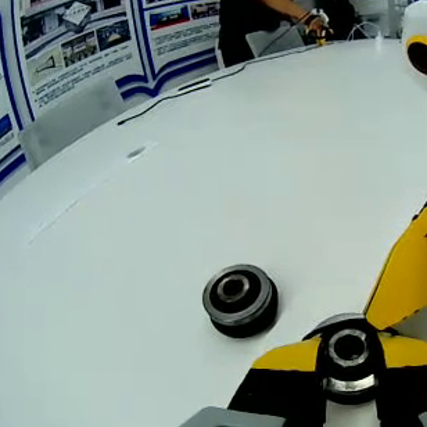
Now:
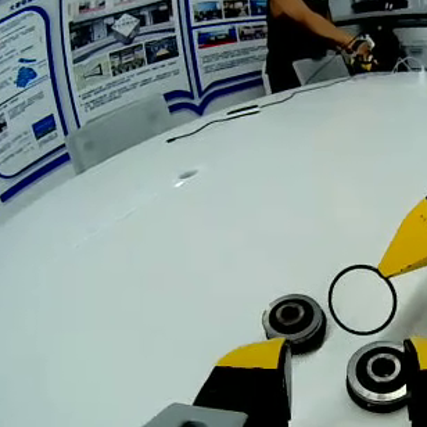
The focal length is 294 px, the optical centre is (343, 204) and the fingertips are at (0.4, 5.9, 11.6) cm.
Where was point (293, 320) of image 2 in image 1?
[236, 296]
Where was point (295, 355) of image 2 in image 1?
[245, 339]
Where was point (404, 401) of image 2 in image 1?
[372, 393]
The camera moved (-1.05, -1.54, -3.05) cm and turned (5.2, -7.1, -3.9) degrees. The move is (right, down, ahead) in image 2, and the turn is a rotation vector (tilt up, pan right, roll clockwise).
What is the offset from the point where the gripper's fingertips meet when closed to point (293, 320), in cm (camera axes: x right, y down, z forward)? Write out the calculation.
Match in image 1: (236, 296)
Lens distortion: too large to triangulate
Estimated depth ≈ 17.7 cm
Right of the camera ≈ -3.2 cm
Down from the camera ≈ 7.5 cm
Offset = (right, down, depth) − fingertips = (-3.2, 7.5, 17.7) − (0.4, 5.9, 11.6) = (-3.6, 1.6, 6.1) cm
Between the fingers? no
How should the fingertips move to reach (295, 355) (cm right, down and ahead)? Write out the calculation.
Match in image 1: (245, 339)
Lens distortion: too large to triangulate
Estimated depth ≈ 17.5 cm
Right of the camera ≈ -3.2 cm
Down from the camera ≈ 10.1 cm
Offset = (right, down, depth) − fingertips = (-3.2, 10.1, 17.5) − (0.4, 5.9, 11.6) = (-3.6, 4.2, 5.9) cm
Between the fingers? no
